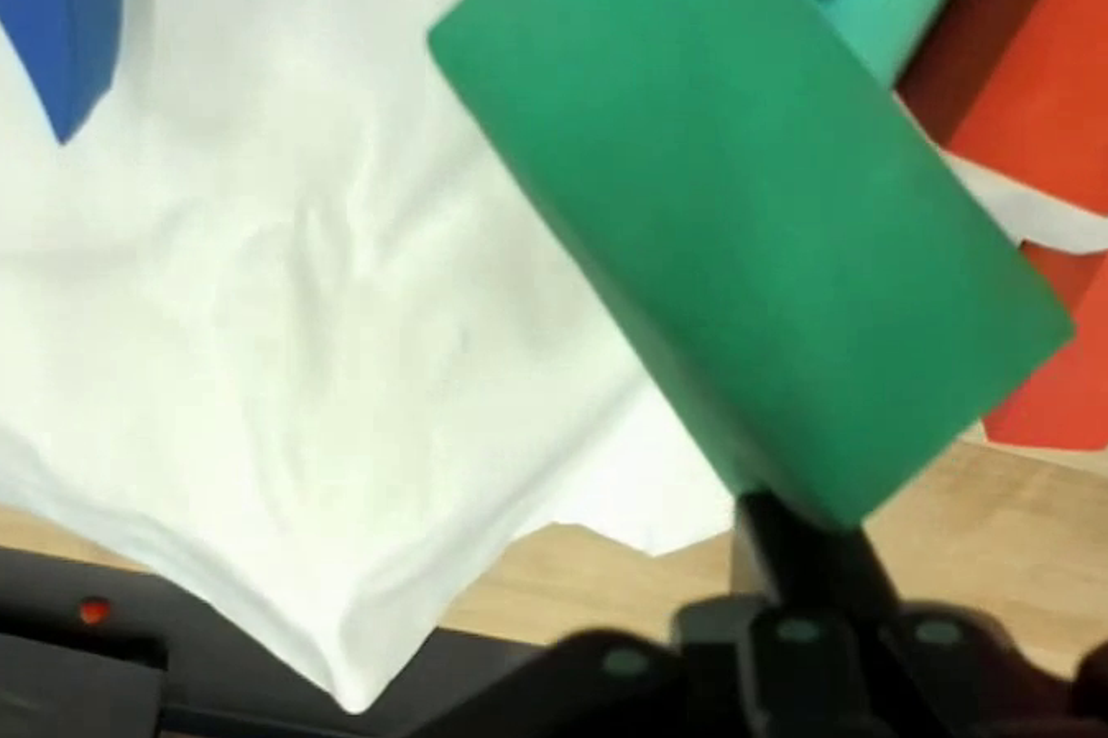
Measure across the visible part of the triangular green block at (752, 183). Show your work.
Physical size ≈ 4.1 cm
Endpoints: (606, 304), (877, 82)
Size in the image = sqrt((877 - 606)^2 + (304 - 82)^2) = 350 px
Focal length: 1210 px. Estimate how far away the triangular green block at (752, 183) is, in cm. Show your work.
Depth = focal length * physical size / size in the image = 1210 * 4.1 / 350 = 14.2 cm
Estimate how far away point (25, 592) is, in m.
2.109
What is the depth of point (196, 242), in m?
0.287
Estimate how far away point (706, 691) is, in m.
0.124
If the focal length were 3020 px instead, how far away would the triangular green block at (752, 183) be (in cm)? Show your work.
Depth = focal length * physical size / size in the image = 3020 * 4.1 / 350 = 35.4 cm
